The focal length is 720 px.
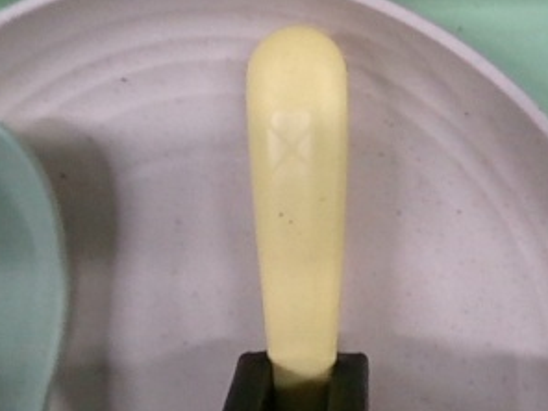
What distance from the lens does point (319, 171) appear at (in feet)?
0.444

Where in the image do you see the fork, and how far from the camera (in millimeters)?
[298, 186], 136 millimeters

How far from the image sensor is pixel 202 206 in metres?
0.181

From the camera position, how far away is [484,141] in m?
0.161

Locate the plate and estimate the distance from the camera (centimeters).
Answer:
[495, 241], 16.8 centimeters

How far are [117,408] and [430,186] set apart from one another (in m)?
0.096

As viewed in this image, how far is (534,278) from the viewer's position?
166mm

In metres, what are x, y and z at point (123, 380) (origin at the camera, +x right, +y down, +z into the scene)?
(-0.037, 0.043, 0.189)

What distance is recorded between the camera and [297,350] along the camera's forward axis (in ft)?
0.487

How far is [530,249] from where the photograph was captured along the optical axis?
6.50 inches

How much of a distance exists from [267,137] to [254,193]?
1.3 cm

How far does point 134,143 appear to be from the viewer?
18.3cm

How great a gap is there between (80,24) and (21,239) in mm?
52

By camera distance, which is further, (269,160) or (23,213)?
(23,213)

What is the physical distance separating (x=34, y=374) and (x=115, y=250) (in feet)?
0.109

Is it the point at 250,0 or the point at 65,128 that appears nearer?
the point at 250,0

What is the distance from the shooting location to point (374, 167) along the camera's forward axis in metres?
0.172

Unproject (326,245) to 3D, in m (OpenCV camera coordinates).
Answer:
(0.010, 0.008, 0.141)

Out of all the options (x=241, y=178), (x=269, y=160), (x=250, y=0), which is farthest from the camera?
(x=241, y=178)
